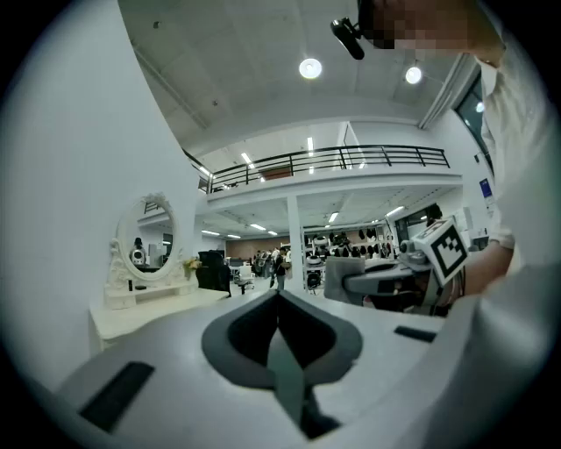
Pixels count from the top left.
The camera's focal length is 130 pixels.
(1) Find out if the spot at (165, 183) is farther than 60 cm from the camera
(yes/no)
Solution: yes
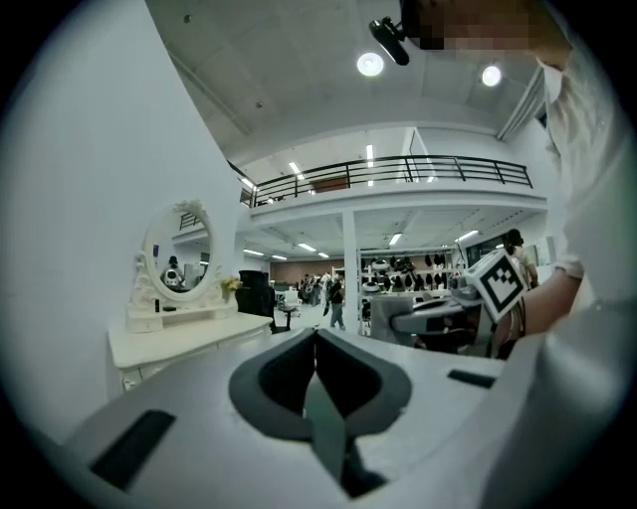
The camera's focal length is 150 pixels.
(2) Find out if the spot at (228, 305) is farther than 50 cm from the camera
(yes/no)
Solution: yes
